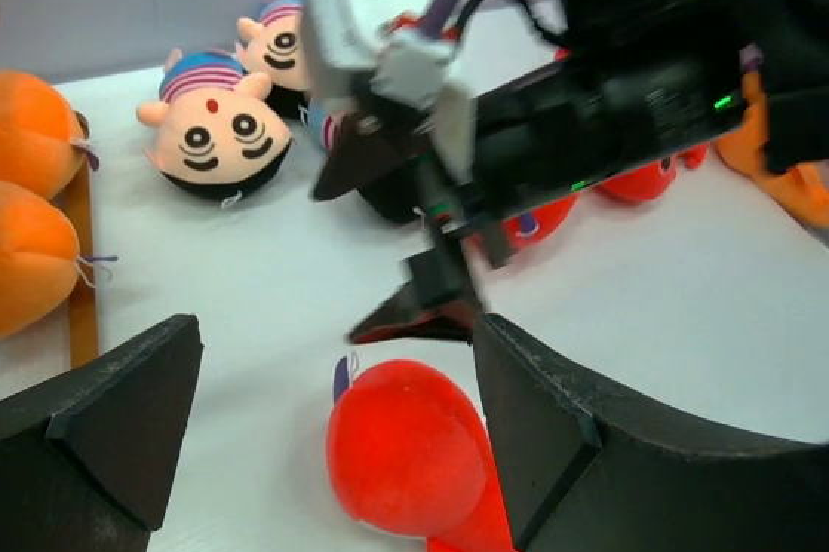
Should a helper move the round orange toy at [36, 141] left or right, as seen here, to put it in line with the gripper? right
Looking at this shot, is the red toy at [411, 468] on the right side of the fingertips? yes
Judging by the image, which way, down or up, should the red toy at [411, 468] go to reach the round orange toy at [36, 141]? up
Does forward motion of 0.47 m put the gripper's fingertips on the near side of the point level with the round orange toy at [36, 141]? no
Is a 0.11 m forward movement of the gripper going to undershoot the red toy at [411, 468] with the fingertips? no
